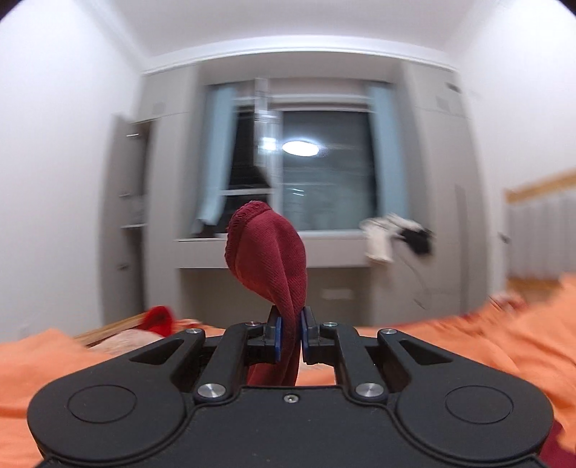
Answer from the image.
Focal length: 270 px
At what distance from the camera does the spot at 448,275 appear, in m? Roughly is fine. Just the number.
1.74
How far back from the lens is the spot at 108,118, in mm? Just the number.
1541
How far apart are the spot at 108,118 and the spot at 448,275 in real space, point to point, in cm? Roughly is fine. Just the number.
288
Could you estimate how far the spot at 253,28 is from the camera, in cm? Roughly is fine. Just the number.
176
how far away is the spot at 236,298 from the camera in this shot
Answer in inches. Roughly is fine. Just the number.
91
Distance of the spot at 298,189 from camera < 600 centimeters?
yep
